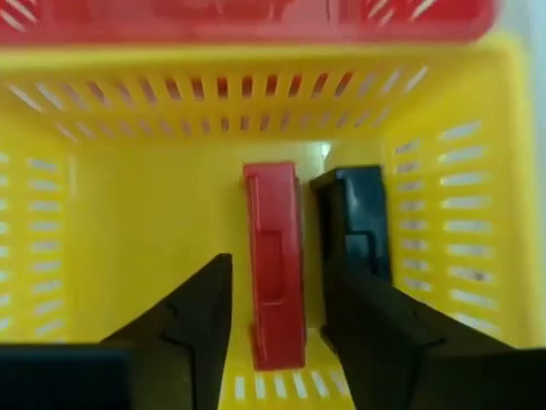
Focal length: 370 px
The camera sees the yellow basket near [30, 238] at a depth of 11.5cm.
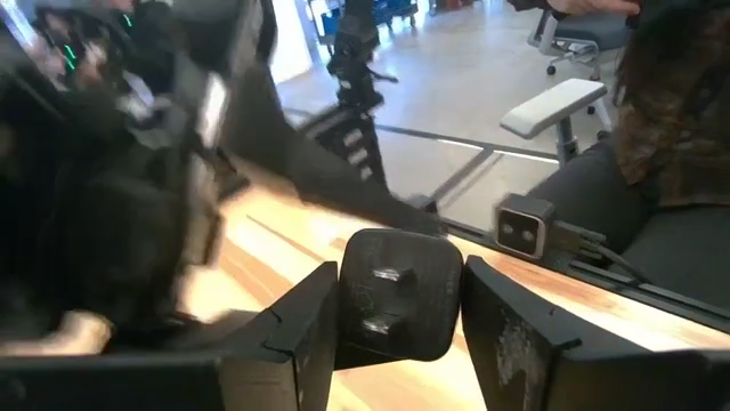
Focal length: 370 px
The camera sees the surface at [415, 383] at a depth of 27.0cm.
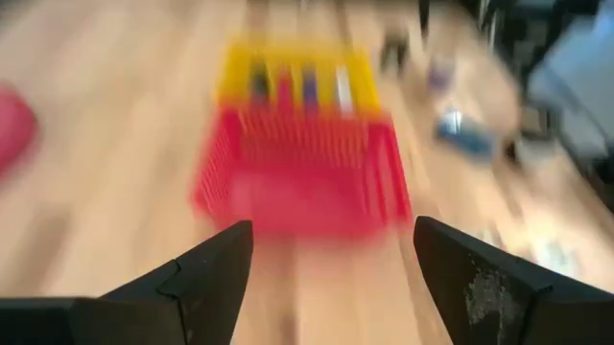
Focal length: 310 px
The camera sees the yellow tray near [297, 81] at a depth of 36.9cm.
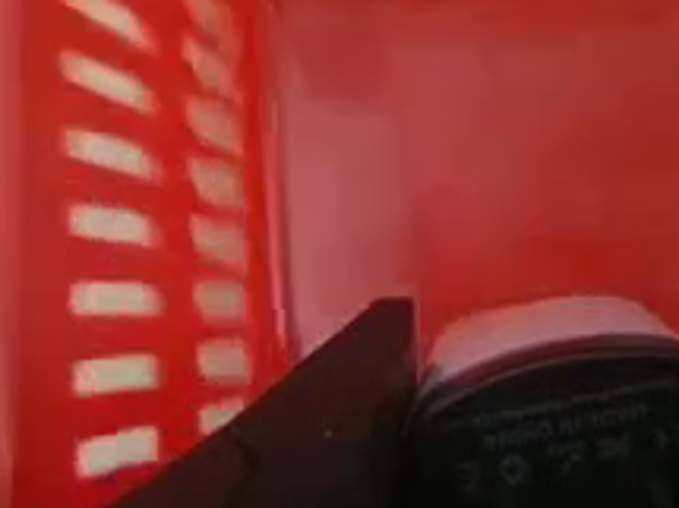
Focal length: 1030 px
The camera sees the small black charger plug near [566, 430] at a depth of 8.0cm.
